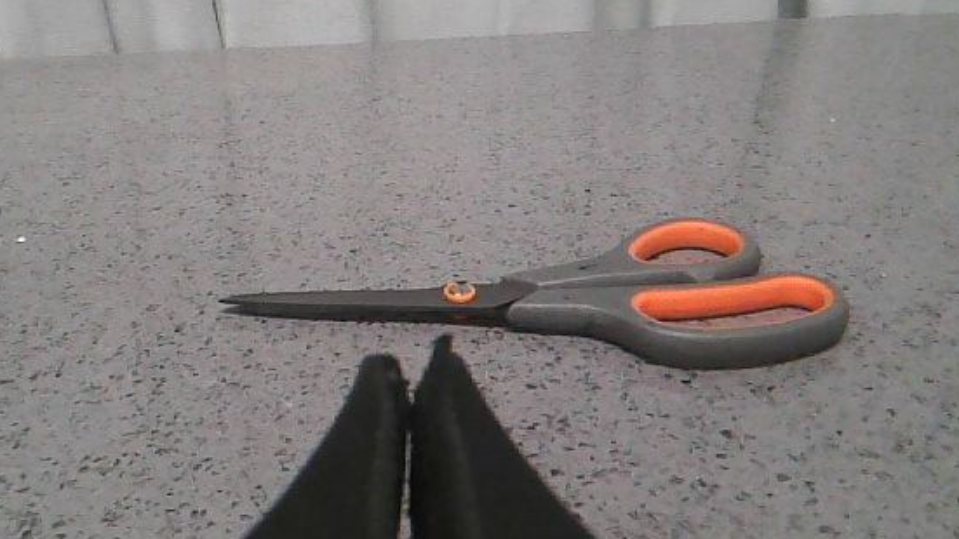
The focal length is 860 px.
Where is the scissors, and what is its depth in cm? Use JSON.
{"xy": [676, 294], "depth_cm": 28.1}
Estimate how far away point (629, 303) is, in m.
0.274
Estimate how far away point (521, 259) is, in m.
0.323
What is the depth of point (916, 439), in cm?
22.9
